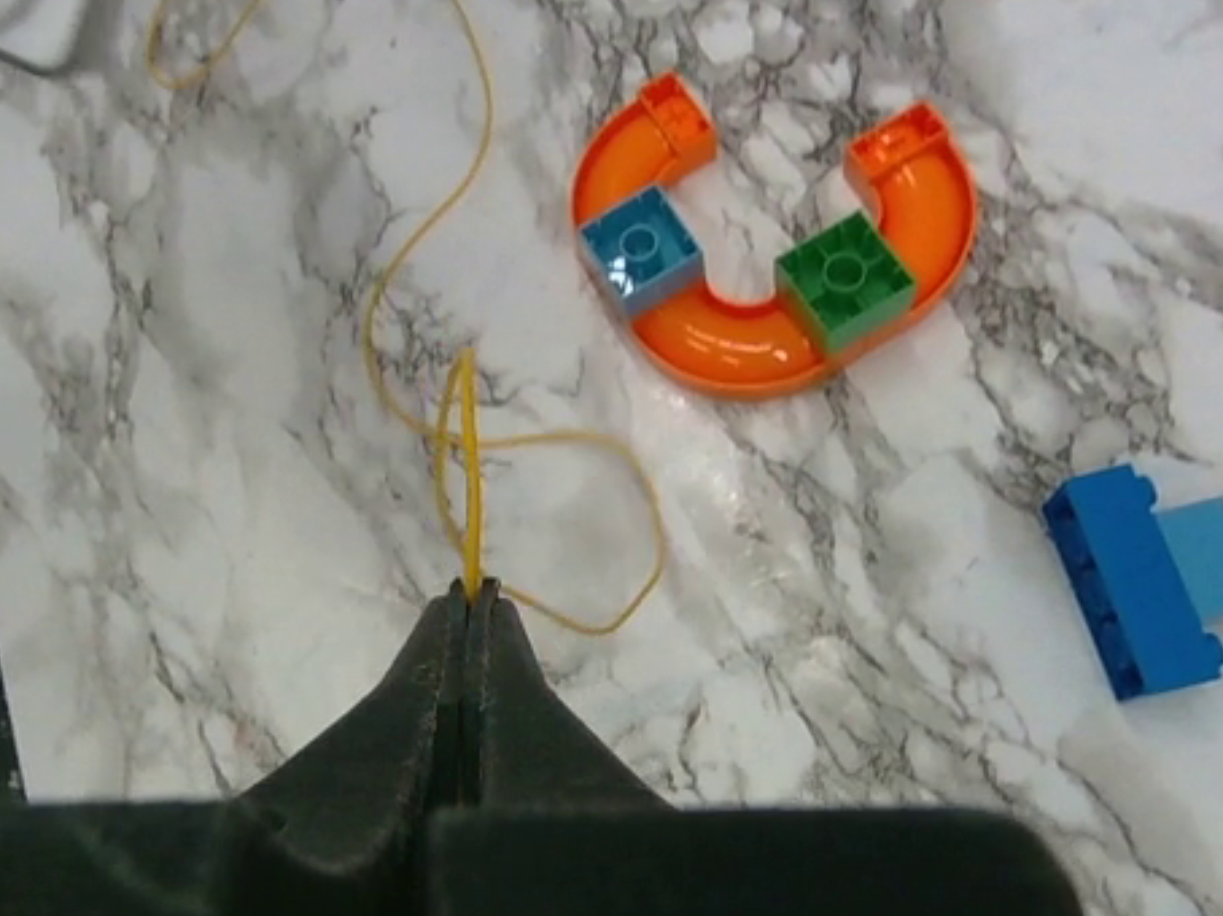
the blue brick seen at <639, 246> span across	3.6 centimetres
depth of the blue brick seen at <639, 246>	36.2 centimetres
